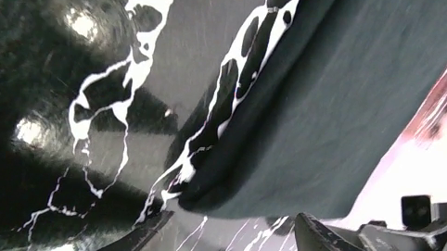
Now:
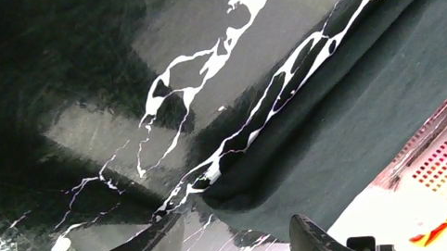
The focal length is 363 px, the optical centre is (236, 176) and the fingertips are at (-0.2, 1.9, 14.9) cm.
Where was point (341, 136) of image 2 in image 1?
[333, 106]
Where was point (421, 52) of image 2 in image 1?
out of view
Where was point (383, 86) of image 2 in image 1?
[367, 43]
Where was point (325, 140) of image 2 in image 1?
[308, 115]
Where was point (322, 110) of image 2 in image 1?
[285, 88]
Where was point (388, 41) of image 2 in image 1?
out of view
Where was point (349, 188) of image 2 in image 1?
[368, 152]
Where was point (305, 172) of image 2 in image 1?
[301, 150]
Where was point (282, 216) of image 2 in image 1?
[286, 198]
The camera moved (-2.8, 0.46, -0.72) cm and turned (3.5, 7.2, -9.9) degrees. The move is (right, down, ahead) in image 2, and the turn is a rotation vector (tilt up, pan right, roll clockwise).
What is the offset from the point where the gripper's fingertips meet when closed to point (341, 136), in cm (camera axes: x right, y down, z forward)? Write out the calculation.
Same point in image 1: (333, 106)
Lens distortion: small
Corrected for the turn = (333, 106) rotated by (-3.5, -7.2, 9.9) degrees = (293, 143)
Parallax in x = 293 − 341 = -48 px
Pixels from centre = 293 − 236 = 57 px
Depth = (focal length × move right − pixels from centre × move ahead) / parallax = (363 × (-2.8) − 57 × (-0.72)) / (-48) = (-1016.4 − (-41.04)) / (-48) = -975.36 / (-48) = 20.3 cm
Right of the camera = (x − centre x) × depth / focal length = (341 − 236) × 20.3 / 363 = 5.9 cm
Down from the camera = (y − centre y) × depth / focal length = (136 − 176) × 20.3 / 363 = -2.2 cm
From the fingertips = (right, down, depth) − fingertips = (5.9, -2.2, 20.3) − (-0.2, 1.9, 14.9) = (6.1, -4.1, 5.4) cm
Would closing now pinch that exact spot? no
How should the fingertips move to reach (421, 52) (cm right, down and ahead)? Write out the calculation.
Same point in image 1: out of view, so can't triangulate
Estimated depth ≈ 19.1 cm
Right of the camera = (x − centre x) × depth / focal length = (421 − 236) × 19.1 / 363 = 9.7 cm
Down from the camera = (y − centre y) × depth / focal length = (52 − 176) × 19.1 / 363 = -6.5 cm
From the fingertips = (right, down, depth) − fingertips = (9.7, -6.5, 19.1) − (-0.2, 1.9, 14.9) = (9.9, -8.4, 4.2) cm
Would closing now pinch that exact spot? no
